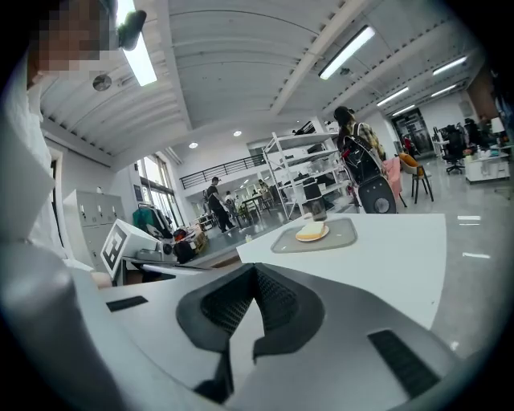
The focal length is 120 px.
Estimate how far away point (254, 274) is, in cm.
10.2
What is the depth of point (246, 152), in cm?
579.6
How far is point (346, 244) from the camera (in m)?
0.362
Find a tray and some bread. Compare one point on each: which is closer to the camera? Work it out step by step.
Tray: at (343, 234), depth ≈ 42.6 cm
Bread: at (312, 230), depth ≈ 51.5 cm
Compare the depths: 42.6 < 51.5
Answer: tray
